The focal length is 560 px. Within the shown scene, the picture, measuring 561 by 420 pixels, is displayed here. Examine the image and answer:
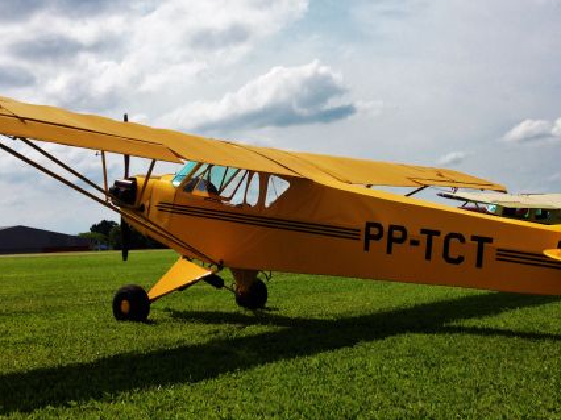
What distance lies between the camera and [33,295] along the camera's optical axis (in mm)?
11992

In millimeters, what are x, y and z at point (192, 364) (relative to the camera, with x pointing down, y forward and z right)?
(1516, 5648, -852)

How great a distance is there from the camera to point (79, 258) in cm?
3136

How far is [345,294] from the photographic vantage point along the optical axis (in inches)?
432

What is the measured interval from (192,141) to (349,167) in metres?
3.65

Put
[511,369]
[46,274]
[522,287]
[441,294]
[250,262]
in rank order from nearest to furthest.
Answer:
[511,369] → [522,287] → [250,262] → [441,294] → [46,274]

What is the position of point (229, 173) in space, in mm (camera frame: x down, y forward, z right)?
(-538, 8341, -729)

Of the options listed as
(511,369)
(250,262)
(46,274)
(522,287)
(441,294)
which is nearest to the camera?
(511,369)

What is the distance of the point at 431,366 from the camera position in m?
5.20

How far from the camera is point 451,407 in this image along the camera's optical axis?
4043mm

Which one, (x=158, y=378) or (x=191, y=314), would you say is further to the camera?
(x=191, y=314)

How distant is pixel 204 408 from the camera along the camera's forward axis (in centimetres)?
422

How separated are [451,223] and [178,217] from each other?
3957mm

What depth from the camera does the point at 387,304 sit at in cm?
961

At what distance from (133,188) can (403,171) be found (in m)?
5.41

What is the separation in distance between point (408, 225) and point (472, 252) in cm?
85

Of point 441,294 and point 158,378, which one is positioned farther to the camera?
point 441,294

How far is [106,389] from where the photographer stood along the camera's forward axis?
4.84m

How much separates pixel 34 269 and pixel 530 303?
1850cm

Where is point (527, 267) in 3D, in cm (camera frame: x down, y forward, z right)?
(70, 661, 299)

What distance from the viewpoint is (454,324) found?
294 inches

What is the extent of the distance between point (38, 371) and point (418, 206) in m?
4.60

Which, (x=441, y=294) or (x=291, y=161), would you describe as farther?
(x=441, y=294)
